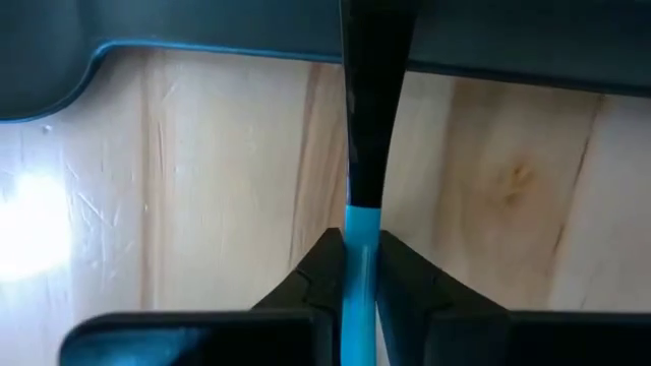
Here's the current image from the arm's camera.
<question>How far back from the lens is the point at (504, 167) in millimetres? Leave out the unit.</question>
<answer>98</answer>
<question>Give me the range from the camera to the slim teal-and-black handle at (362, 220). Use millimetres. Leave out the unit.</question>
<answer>89</answer>
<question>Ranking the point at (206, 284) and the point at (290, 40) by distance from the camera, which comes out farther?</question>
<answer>point at (206, 284)</answer>
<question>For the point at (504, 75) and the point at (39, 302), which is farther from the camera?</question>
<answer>point at (39, 302)</answer>
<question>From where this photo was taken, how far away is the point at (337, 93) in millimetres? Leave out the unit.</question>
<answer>100</answer>
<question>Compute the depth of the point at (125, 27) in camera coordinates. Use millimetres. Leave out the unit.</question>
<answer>93</answer>
